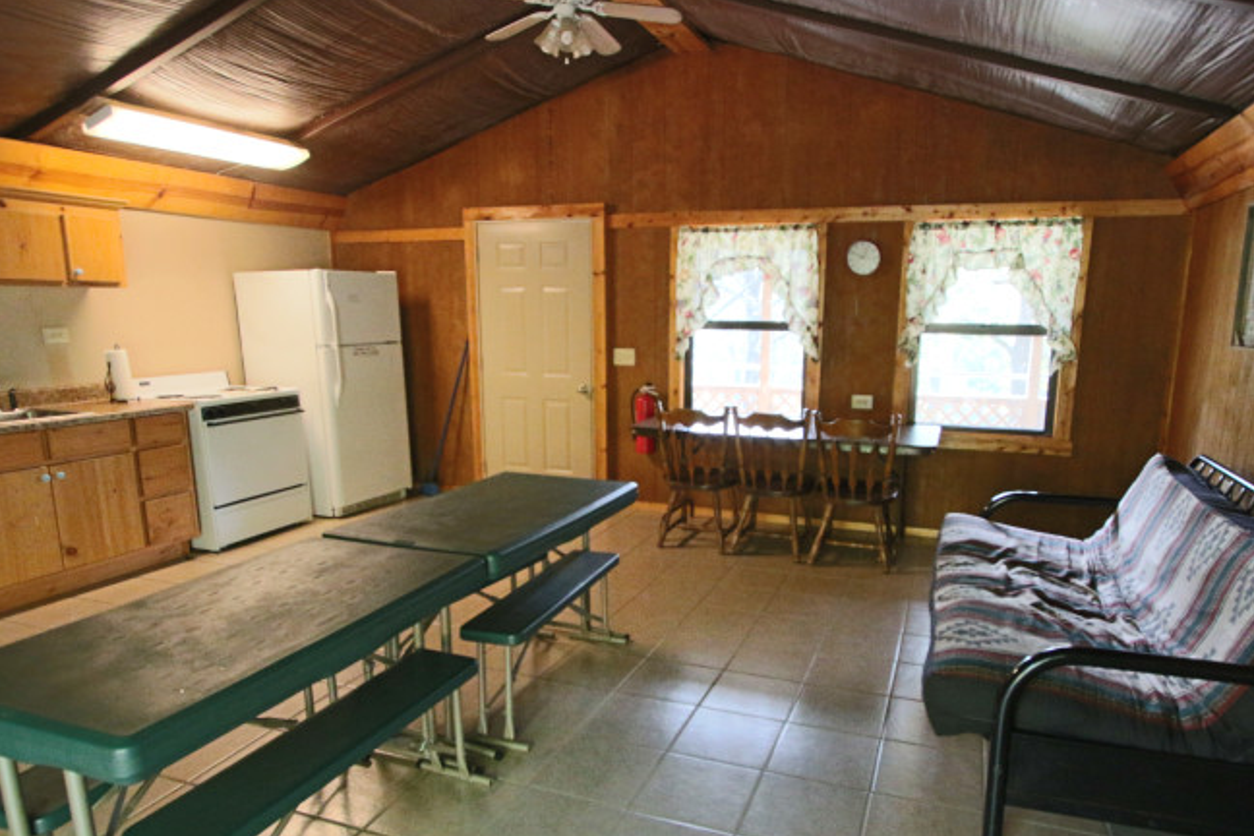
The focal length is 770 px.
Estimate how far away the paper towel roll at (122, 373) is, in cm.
448.8
